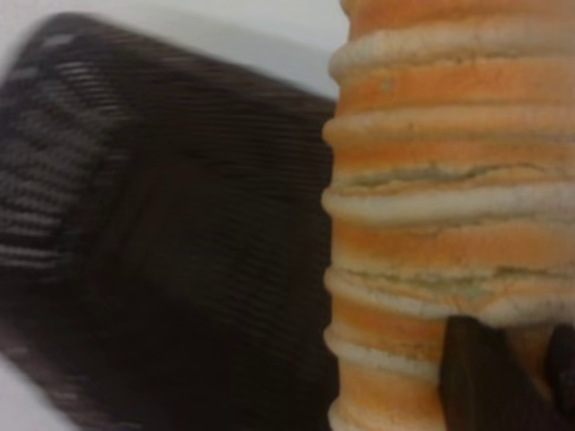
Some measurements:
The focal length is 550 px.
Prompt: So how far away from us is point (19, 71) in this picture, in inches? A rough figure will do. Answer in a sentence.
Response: Measured from the camera, point (19, 71) is 13 inches away.

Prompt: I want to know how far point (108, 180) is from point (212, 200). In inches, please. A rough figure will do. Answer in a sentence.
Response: A string stretched from point (108, 180) to point (212, 200) would measure 3 inches.

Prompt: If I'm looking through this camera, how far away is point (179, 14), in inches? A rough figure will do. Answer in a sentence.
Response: Point (179, 14) lies at roughly 16 inches from the camera.

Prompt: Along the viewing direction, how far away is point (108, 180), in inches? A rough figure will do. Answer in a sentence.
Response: Point (108, 180) lies at roughly 15 inches from the camera.

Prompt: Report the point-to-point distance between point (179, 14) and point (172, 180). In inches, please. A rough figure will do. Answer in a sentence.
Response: The distance from point (179, 14) to point (172, 180) is 5 inches.

